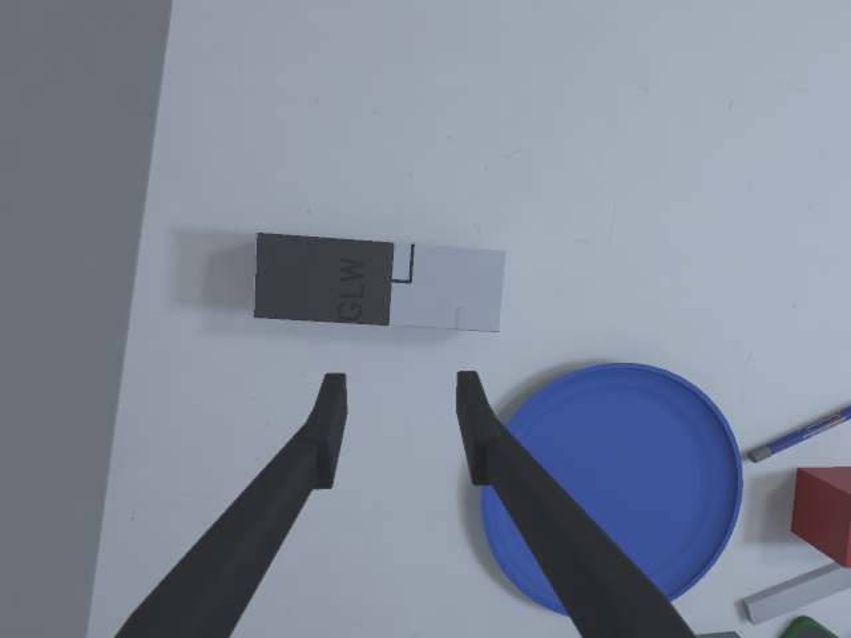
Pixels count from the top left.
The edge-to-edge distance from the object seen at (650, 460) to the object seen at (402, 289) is 52 mm.
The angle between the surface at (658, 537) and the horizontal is 0 deg.
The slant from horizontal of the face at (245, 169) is 0 deg.
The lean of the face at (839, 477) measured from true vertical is 0 deg.
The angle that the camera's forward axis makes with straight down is 9 deg.
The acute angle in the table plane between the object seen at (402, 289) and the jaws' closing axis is 4 deg.
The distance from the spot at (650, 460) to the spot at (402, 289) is 205 mm.
